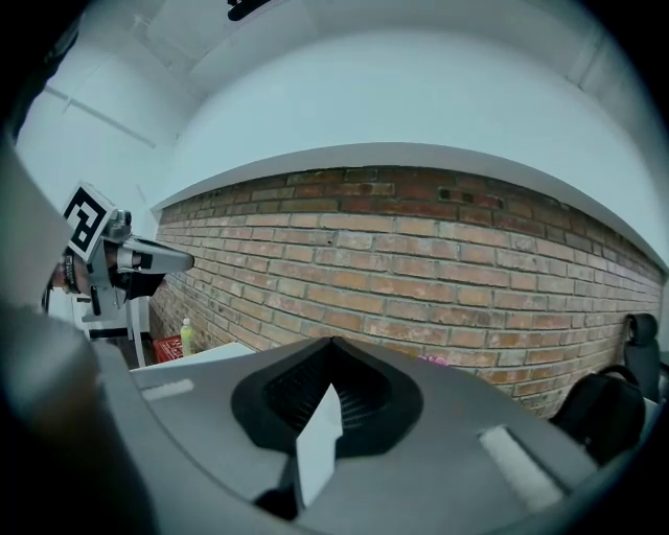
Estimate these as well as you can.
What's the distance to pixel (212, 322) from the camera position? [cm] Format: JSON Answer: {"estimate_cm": 61.6}
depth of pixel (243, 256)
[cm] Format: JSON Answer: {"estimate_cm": 59.6}
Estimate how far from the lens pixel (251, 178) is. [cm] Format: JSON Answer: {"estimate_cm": 56.8}
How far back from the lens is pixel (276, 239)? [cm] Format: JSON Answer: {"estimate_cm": 55.1}
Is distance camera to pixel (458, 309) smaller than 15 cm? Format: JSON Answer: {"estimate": false}
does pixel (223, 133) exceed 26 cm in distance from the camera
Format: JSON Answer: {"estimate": true}
